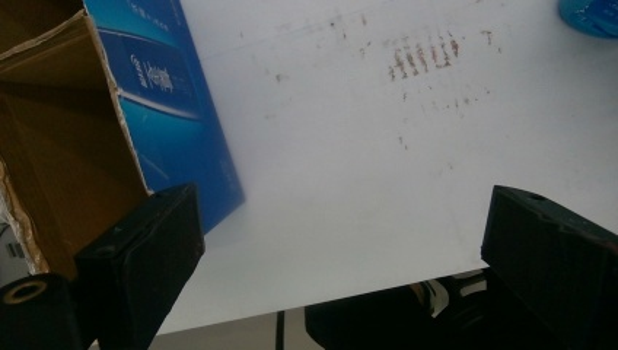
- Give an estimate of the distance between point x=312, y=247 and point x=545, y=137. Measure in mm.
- ~272 mm
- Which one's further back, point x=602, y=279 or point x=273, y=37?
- point x=273, y=37
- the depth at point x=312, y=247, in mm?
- ~361 mm
